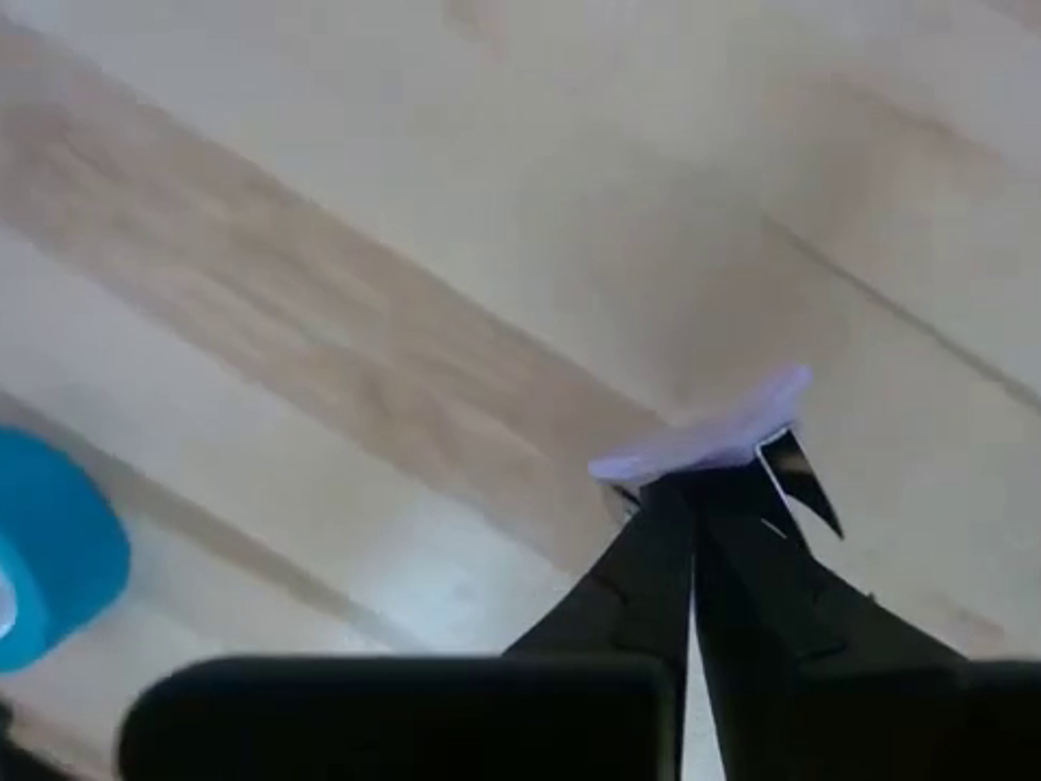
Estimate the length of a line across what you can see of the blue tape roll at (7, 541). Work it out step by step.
Physical size ≈ 5.9 cm
Edge pixels: (30, 434), (30, 664)
Size in the image = 664 - 434 = 230 px
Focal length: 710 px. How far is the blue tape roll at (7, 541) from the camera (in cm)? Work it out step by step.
Distance from the camera = focal length · physical size / size in the image = 710 · 5.9 / 230 = 18.2 cm
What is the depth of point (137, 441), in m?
0.174
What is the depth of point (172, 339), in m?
0.159
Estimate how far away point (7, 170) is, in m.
0.150
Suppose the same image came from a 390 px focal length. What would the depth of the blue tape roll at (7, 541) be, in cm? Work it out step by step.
Distance from the camera = focal length · physical size / size in the image = 390 · 5.9 / 230 = 10.0 cm
